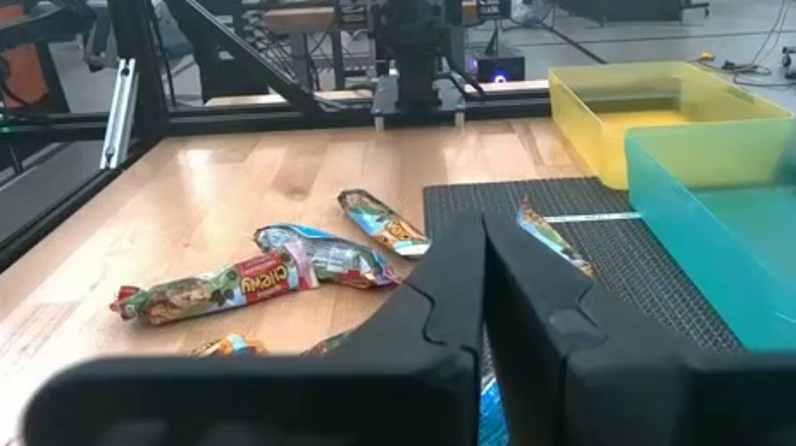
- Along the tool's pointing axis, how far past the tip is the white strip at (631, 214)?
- 0.349 m
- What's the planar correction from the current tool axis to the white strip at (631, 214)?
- right by 0.163 m; down by 0.177 m
